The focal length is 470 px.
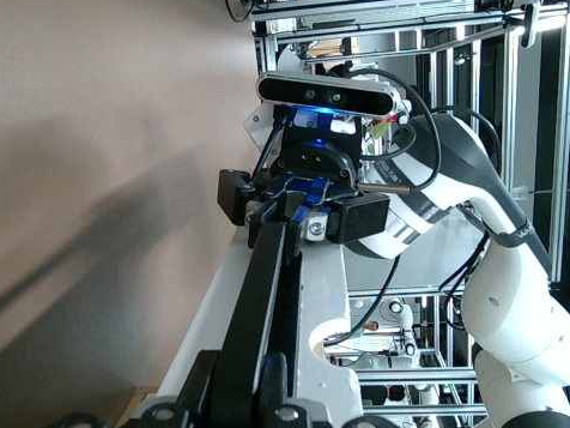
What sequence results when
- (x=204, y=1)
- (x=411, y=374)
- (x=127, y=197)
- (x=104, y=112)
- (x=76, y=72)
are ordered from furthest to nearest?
(x=411, y=374) > (x=204, y=1) > (x=127, y=197) > (x=104, y=112) > (x=76, y=72)

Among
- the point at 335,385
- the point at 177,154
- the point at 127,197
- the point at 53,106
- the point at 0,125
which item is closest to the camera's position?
the point at 335,385

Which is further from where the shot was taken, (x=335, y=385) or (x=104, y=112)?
(x=104, y=112)

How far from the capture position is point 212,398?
131 mm

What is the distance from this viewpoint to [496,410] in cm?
65.4

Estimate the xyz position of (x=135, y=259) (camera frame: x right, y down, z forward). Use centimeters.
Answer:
(-15.0, 4.6, 46.2)

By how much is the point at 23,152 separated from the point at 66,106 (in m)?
0.069

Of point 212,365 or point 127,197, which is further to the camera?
point 127,197

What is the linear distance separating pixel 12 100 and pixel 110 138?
0.134 m

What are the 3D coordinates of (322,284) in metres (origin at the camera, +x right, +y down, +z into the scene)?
(0.020, 0.038, 0.252)

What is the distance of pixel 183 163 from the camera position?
0.635 meters

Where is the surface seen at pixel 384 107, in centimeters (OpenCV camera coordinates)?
(7.2, -7.7, 33.8)

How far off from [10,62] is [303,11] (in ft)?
3.795

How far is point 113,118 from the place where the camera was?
0.429 meters

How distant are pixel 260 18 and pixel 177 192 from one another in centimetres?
88.2

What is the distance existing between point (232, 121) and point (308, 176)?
694mm

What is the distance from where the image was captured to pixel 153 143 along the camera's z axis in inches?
20.74

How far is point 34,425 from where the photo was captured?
294mm

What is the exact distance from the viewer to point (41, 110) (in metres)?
0.317

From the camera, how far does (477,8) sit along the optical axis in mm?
1766

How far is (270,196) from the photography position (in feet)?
0.976

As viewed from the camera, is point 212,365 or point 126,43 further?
point 126,43

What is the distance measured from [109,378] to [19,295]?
14.3 cm
